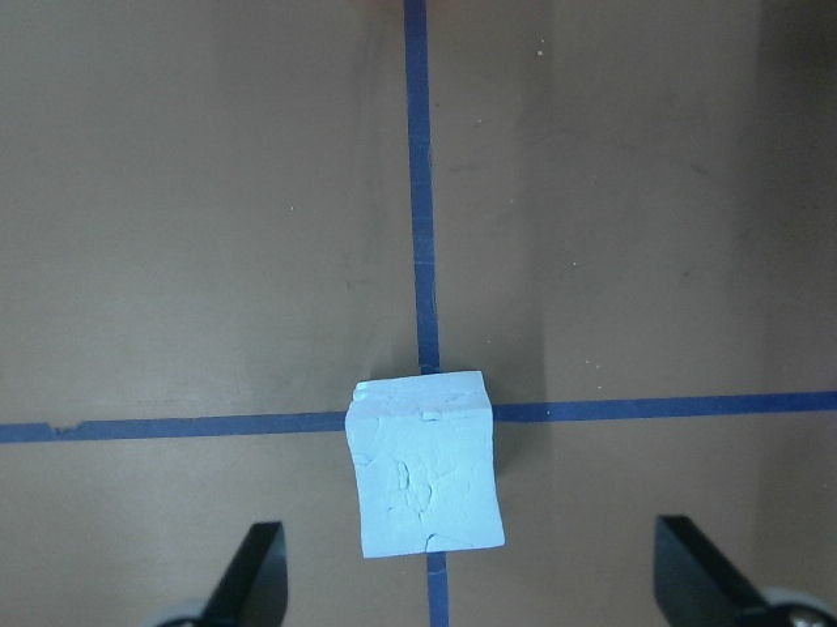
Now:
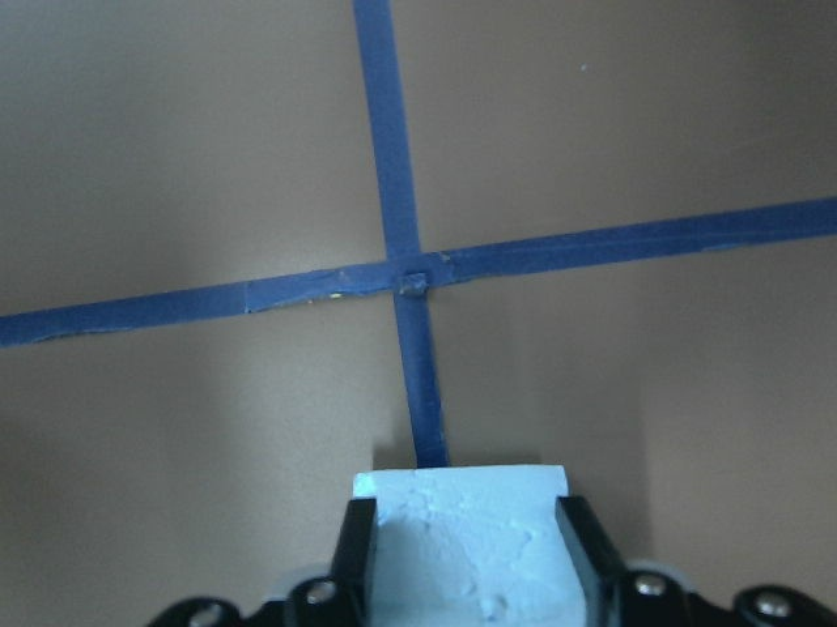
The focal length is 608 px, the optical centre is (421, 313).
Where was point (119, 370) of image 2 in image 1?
out of view
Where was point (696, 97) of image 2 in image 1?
out of view
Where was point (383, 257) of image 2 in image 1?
out of view
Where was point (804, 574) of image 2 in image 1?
[122, 153]
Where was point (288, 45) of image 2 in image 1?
out of view
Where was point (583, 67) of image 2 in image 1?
out of view
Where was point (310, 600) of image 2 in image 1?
on the gripper
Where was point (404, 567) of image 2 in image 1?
out of view
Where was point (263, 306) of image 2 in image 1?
out of view
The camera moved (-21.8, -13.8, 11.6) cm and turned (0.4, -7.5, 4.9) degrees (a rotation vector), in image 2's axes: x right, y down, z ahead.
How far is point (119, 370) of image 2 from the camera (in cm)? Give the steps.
In image 1: out of view, so can't triangulate
Depth ~ 19.3 cm
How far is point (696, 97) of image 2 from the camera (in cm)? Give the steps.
In image 1: out of view, so can't triangulate
Depth ~ 16.0 cm
